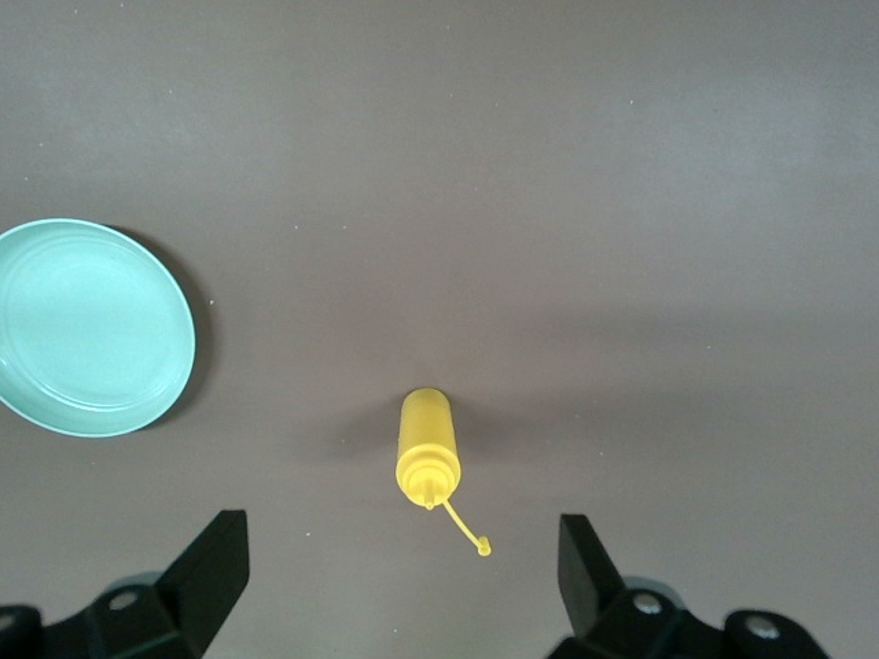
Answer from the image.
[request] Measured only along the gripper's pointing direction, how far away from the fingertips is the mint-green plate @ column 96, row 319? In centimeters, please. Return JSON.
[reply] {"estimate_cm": 33}
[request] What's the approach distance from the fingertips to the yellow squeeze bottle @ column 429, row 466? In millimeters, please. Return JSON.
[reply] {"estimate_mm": 209}
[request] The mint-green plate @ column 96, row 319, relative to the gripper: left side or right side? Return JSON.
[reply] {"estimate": "left"}
